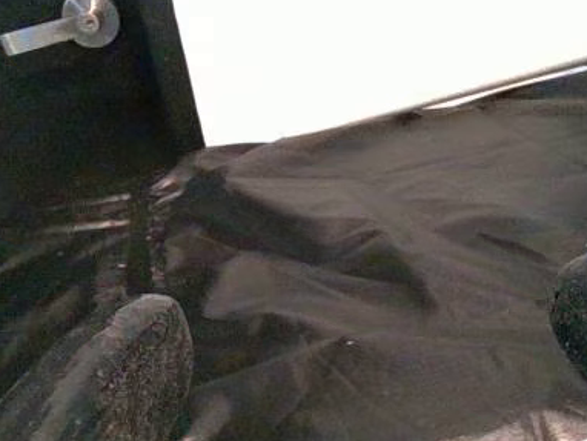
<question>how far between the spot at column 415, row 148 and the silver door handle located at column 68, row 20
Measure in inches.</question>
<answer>Roughly 13.8 in.</answer>
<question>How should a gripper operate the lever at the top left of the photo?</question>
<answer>Grip the lever and turn it gently.</answer>
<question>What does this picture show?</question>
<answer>A silver lever handle on a dark surface sits beside a bright white area, above wrinkled dark sheet-like material, with dark gripper fingers at the lower left and right edges.</answer>
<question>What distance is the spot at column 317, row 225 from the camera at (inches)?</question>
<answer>Roughly 16.2 in.</answer>
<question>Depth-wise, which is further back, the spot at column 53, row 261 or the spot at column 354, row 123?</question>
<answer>The spot at column 354, row 123.</answer>
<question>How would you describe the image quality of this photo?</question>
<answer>It is somewhat soft and grainy, with a blown-out white area and dark shadows.</answer>
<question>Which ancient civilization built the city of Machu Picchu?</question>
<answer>The Inca</answer>
